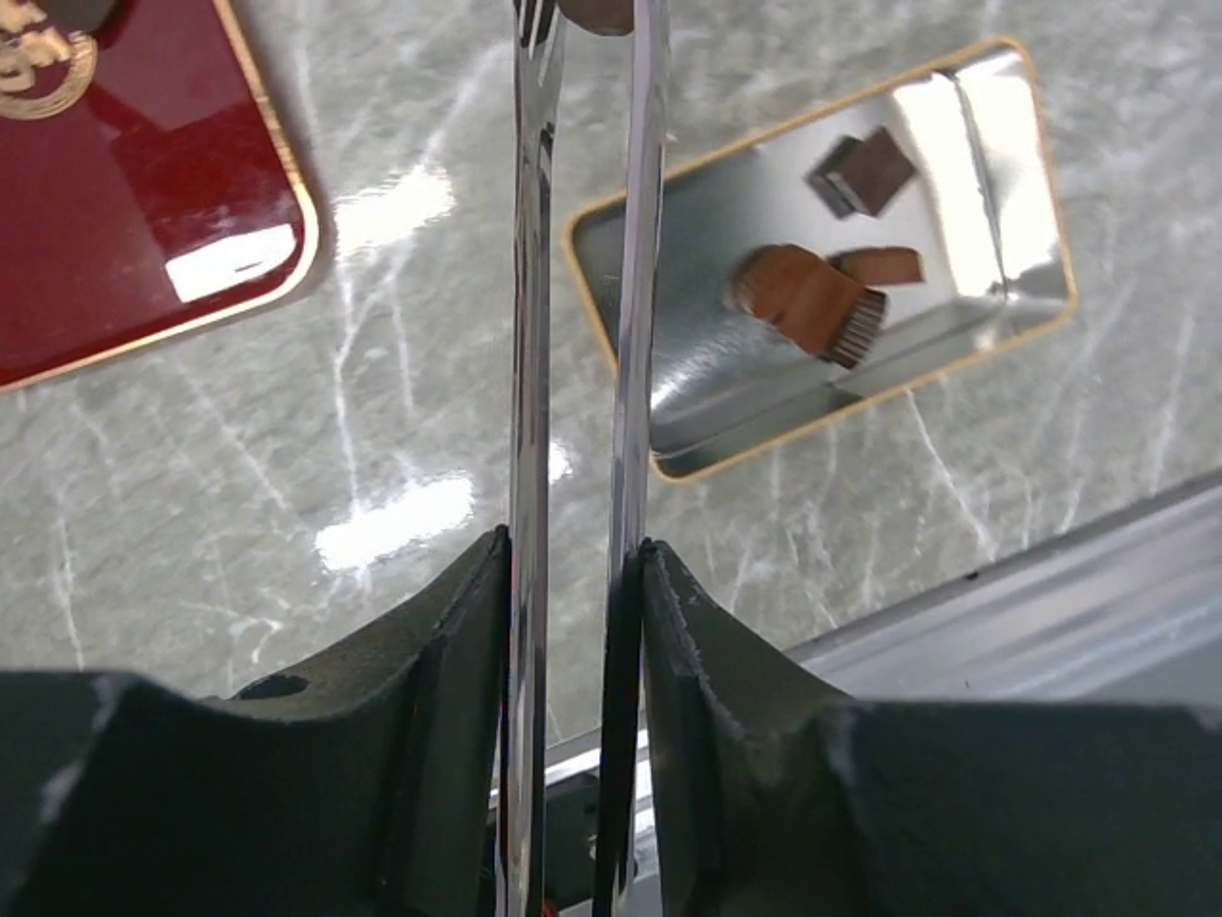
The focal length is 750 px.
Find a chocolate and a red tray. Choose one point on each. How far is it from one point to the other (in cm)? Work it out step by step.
Chocolate: at (860, 176), depth ≈ 31.3 cm
Red tray: at (159, 214), depth ≈ 30.0 cm
Difference across the image ≈ 28.8 cm
Depth difference = 31.3 - 30.0 = 1.3 cm
Straight-line distance = √(difference across the image² + depth difference²) = √(28.8² + 1.3²) = 28.8 cm
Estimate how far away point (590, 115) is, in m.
0.312
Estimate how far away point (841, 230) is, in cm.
33.5
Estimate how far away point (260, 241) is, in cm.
30.6
